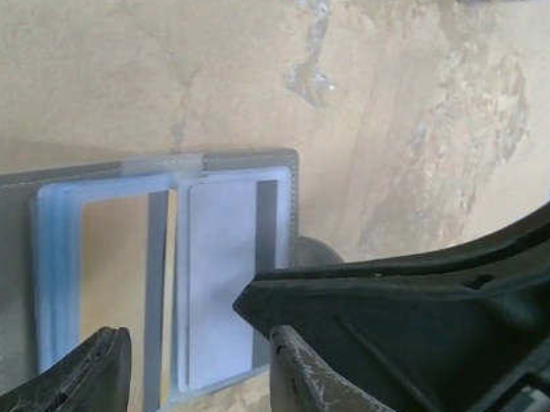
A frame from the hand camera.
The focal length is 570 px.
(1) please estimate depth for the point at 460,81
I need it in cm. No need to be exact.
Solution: 39
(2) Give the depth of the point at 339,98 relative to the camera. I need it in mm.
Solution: 298
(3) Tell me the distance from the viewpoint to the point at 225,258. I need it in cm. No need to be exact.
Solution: 24
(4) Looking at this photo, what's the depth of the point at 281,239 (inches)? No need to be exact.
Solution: 10
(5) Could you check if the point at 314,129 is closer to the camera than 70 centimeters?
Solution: yes
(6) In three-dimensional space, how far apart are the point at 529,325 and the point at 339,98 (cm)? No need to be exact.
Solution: 16
